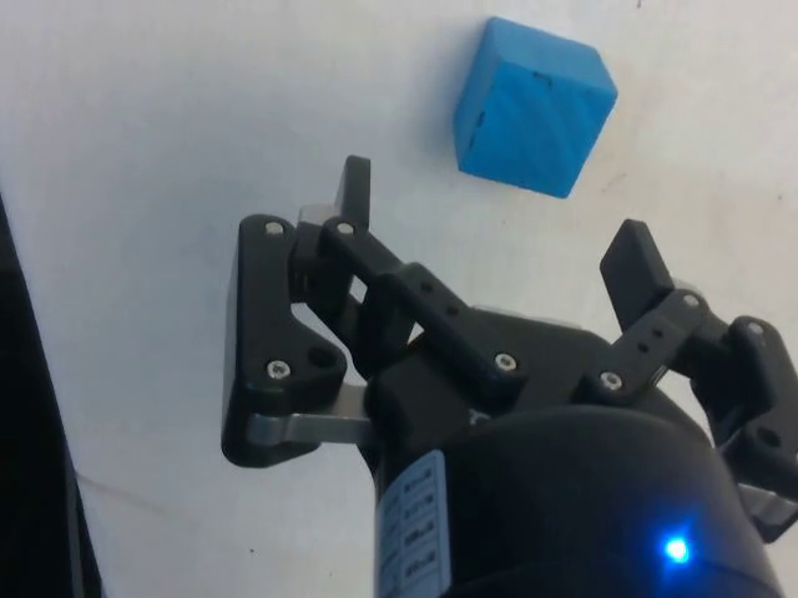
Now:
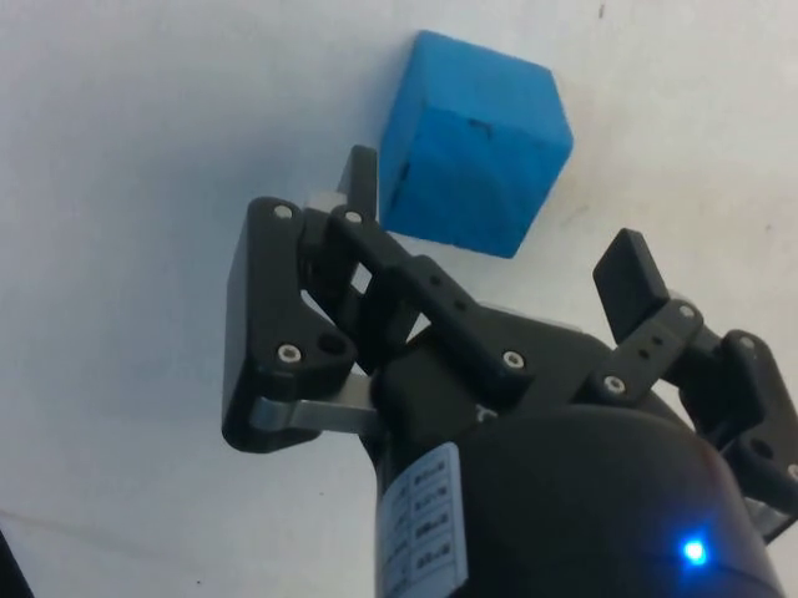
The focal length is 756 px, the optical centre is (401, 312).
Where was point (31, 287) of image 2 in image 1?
[146, 241]
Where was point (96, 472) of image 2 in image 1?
[175, 430]
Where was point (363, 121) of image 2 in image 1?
[439, 94]
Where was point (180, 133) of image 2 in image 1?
[288, 103]
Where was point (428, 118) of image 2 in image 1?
[502, 71]
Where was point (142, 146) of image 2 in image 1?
[256, 113]
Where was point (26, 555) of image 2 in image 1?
[98, 518]
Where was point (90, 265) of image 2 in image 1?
[199, 222]
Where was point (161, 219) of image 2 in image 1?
[263, 180]
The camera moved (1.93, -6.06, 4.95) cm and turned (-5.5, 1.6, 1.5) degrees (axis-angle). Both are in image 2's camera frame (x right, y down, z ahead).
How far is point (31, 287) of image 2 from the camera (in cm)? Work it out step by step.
Same point in image 1: (146, 241)
Lens distortion: small
With the camera's turn undone = (146, 241) rotated by (5.5, -1.6, -1.5) degrees = (116, 173)
Parallax in y = 173 - 287 = -114 px
Pixels from centre = 173 - 312 = -139 px
Depth = (focal length × move down - pixels from centre × move ahead) / parallax = (756 × (-6.06) - (-139) × 4.95) / (-114) = (-4581.36 - (-688.05)) / (-114) = -3893.31 / (-114) = 34.2 cm
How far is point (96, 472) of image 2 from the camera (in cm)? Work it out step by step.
Same point in image 1: (175, 430)
Lens distortion: small
With the camera's turn undone = (175, 430) rotated by (5.5, -1.6, -1.5) degrees = (157, 363)
Parallax in y = 363 - 472 = -109 px
Pixels from centre = 363 - 312 = 51 px
Depth = (focal length × move down - pixels from centre × move ahead) / parallax = (756 × (-6.06) - 51 × 4.95) / (-109) = (-4581.36 - 252.45) / (-109) = -4833.81 / (-109) = 44.3 cm
